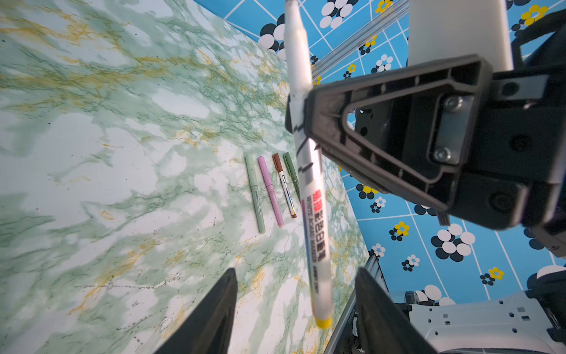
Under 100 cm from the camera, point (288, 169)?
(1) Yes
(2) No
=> (1) Yes
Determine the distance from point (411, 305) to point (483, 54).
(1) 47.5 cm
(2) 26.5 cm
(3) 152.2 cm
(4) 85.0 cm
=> (1) 47.5 cm
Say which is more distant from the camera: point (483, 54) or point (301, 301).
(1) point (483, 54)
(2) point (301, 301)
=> (2) point (301, 301)
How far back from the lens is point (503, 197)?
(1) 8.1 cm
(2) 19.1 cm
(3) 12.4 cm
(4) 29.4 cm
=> (1) 8.1 cm
